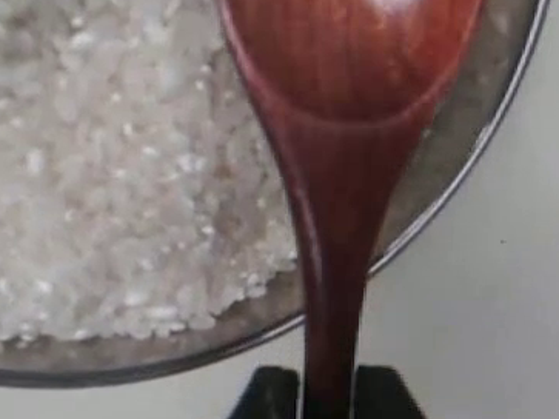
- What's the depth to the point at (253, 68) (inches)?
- Maybe 3.8 inches.
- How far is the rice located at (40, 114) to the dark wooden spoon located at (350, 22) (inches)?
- Looks like 2.1 inches.
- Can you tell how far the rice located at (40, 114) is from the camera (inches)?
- About 4.8 inches from the camera.
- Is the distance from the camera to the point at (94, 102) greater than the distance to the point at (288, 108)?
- yes
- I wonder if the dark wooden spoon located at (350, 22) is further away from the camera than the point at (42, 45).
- no
